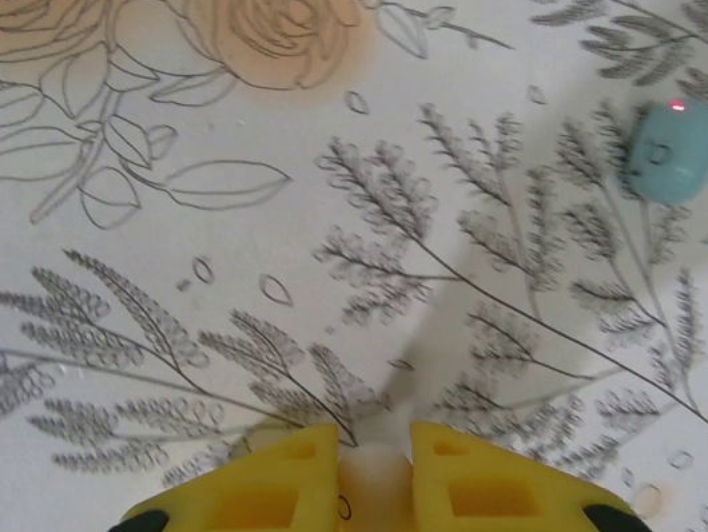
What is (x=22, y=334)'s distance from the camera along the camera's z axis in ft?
0.281

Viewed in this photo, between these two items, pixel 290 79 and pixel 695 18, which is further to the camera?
pixel 695 18

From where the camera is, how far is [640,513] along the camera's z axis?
0.421ft

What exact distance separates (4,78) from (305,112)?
46 mm

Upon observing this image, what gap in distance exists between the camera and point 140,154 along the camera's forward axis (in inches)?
3.38

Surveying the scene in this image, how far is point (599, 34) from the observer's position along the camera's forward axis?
0.344 ft

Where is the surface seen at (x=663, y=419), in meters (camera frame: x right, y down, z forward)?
(0.076, 0.037, 0.126)

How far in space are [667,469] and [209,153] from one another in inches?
5.15

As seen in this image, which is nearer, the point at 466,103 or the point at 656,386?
the point at 466,103

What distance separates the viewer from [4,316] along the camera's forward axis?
0.277 feet

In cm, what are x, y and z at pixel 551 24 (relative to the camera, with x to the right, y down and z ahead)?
(3.9, -4.8, 10.2)

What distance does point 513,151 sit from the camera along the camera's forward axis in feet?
0.341

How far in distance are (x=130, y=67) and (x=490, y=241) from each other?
0.073 metres

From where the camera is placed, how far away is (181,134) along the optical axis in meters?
0.087

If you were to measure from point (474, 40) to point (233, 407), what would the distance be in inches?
3.25

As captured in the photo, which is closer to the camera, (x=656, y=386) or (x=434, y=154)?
(x=434, y=154)

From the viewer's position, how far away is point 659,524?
131 mm
